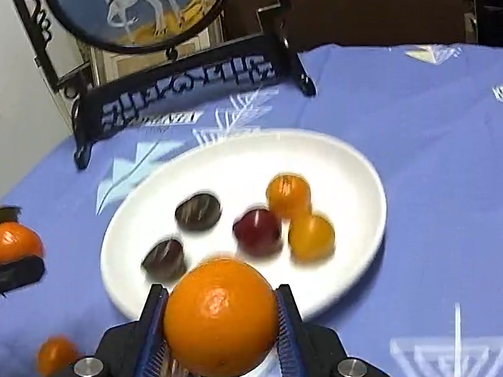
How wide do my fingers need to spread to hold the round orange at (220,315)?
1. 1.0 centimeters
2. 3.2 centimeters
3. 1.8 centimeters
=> 2
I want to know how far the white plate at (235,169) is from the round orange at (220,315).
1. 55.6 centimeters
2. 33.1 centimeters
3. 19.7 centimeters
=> 2
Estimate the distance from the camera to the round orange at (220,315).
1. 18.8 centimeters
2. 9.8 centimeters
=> 2
